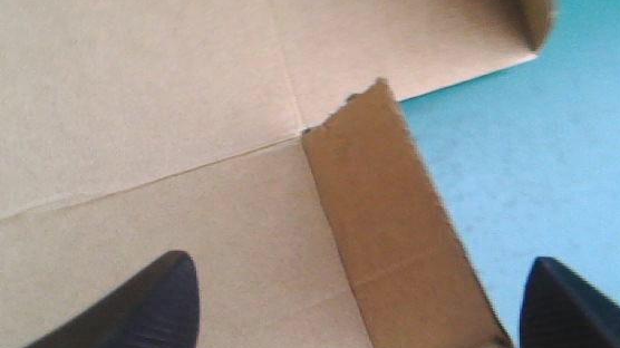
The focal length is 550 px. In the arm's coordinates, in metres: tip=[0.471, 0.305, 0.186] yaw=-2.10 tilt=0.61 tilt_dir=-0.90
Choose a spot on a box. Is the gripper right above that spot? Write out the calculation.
Box: pixel (167, 84)
Going straight down, the gripper lands at: (295, 277)
Offset right in the image: about -0.054 m
Offset up in the image: about 0.074 m
Image right, in the arm's axes = (cos(yaw), sin(yaw)) = (cos(-2.10), sin(-2.10)) = (-0.505, -0.863)
Image up, in the arm's axes = (-sin(yaw), cos(yaw)) = (0.863, -0.505)
Move = offset right * image right + offset up * image up = -0.054 * (-0.505, -0.863) + 0.074 * (0.863, -0.505) = (0.091, 0.009) m
Goal = tip + move = (0.471, 0.305) + (0.091, 0.009) = (0.562, 0.314) m
Length of the move = sqrt(0.091^2 + 0.009^2) = 0.091 m
Lined up (within 0.02 m)? 0.091 >= 0.02, so no
